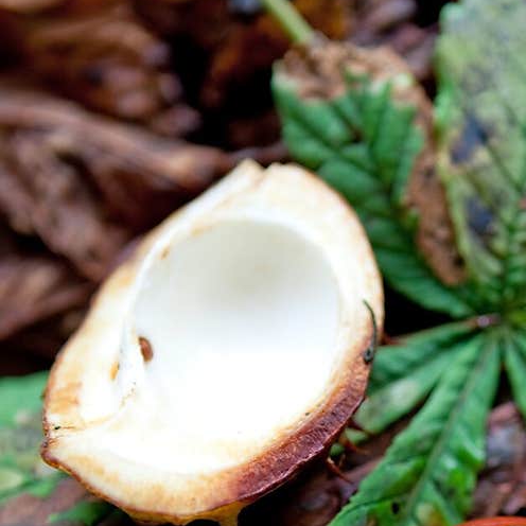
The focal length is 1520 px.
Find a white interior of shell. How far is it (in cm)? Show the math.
Pixel: (220, 349)
Endpoints: (98, 493), (342, 202)
Size in the image = √((342 − 98)² + (493 − 202)²) = 380 px
Physical size ≈ 5.1 cm
Depth = focal length × physical size ÷ size in the image = 1520 × 5.1 ÷ 380 = 20.4 cm
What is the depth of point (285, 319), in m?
0.210
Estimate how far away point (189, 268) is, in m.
0.210
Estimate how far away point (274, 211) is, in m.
0.206
